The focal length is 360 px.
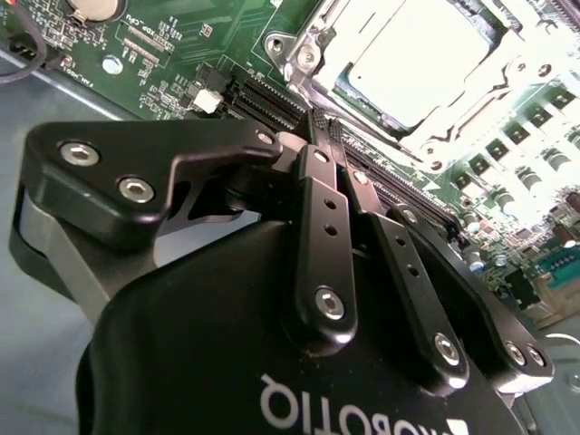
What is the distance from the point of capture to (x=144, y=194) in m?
0.076

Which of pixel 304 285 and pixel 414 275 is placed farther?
pixel 414 275

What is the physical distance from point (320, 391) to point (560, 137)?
0.169 m

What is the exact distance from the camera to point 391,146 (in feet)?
0.542

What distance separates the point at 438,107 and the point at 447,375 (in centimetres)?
11.5

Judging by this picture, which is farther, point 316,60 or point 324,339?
point 316,60

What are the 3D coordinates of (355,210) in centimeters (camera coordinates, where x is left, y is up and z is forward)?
(-2.2, 0.2, 11.8)

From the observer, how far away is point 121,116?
0.161m

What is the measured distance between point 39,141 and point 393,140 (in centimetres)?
13.4

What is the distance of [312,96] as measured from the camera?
15.3 cm

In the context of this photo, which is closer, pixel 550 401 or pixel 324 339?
pixel 324 339

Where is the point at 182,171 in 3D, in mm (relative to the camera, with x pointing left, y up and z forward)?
(27, 11, 93)

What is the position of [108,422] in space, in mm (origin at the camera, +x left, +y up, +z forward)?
(24, -28, 48)

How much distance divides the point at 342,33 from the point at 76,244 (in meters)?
0.114

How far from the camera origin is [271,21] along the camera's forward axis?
13.7 cm

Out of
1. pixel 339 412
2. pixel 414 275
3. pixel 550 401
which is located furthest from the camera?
pixel 550 401

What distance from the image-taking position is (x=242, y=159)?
0.109 m

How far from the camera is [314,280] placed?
7.4 centimetres

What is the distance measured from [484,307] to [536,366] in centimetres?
1.8

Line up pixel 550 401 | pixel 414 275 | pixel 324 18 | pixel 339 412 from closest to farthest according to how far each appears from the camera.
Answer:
pixel 339 412 → pixel 414 275 → pixel 324 18 → pixel 550 401

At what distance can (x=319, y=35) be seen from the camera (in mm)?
134

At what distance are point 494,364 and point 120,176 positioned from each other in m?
0.100

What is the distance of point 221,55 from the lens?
14.6 cm
